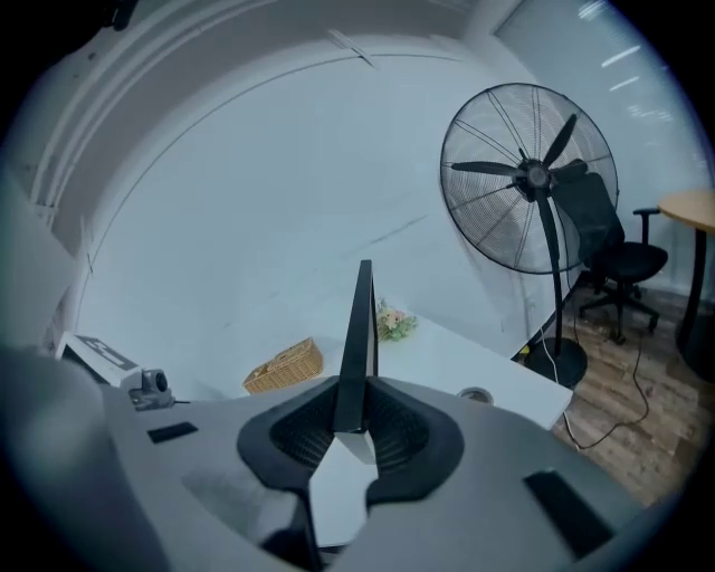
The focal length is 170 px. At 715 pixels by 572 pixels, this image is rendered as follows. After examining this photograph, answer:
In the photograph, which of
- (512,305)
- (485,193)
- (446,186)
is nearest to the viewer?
(485,193)

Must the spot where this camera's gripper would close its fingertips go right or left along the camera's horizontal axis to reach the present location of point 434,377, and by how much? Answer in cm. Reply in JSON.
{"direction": "right", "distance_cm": 16.1}

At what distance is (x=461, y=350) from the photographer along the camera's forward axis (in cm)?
32.8

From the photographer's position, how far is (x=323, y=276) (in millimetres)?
622

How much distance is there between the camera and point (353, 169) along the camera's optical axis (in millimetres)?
579

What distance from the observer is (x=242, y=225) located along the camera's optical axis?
56.1 centimetres

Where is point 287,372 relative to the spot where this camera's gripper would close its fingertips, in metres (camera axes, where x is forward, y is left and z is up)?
(0.406, 0.231, -0.228)

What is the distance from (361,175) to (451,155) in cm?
38.2

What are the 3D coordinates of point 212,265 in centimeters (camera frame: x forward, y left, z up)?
(56.4, 59.7, 9.9)

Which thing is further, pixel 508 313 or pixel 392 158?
pixel 508 313

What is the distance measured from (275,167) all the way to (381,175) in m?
0.425

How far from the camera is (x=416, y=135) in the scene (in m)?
0.579

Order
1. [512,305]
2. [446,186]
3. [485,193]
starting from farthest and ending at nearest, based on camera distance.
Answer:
[512,305] > [446,186] > [485,193]

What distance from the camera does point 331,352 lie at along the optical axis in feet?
2.093

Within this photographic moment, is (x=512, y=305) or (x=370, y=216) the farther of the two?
(x=512, y=305)

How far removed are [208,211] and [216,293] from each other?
34.7cm

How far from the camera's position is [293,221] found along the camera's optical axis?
1.914 ft

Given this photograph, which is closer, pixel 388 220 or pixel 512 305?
pixel 388 220

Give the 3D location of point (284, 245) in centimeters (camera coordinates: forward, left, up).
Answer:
(59.1, 27.6, 16.5)

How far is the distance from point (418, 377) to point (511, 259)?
2.118 ft

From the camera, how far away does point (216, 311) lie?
1.931 feet

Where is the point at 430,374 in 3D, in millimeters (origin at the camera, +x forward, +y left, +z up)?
(313, -150, -178)

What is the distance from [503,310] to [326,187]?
103.2cm

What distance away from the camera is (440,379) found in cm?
28.8

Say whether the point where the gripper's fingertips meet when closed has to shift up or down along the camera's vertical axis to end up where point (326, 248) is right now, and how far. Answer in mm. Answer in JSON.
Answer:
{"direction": "up", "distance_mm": 204}

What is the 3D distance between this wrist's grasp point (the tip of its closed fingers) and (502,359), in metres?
0.317

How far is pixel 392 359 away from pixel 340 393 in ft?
1.207
